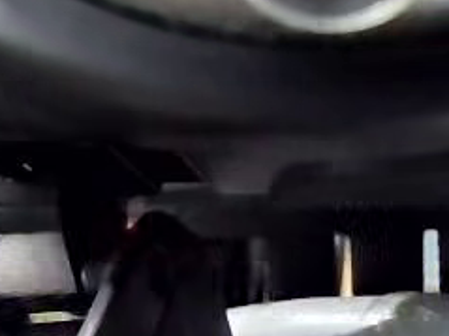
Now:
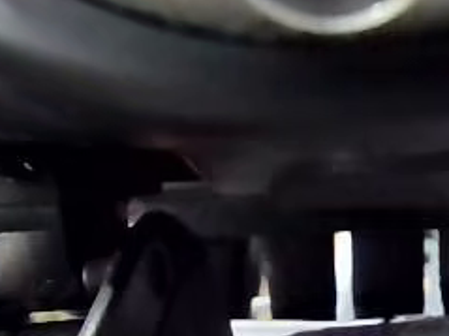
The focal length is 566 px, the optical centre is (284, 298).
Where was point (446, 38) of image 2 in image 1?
on the gripper
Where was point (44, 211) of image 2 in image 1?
on the gripper
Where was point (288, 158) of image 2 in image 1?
on the gripper
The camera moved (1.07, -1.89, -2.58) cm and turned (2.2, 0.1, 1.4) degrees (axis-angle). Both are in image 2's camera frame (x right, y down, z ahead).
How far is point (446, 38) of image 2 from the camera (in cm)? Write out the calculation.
In image 1: it moves with the camera, so can't triangulate
Depth ≈ 5.0 cm
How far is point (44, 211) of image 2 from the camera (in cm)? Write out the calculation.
In image 1: it moves with the camera, so can't triangulate
Depth ≈ 6.0 cm
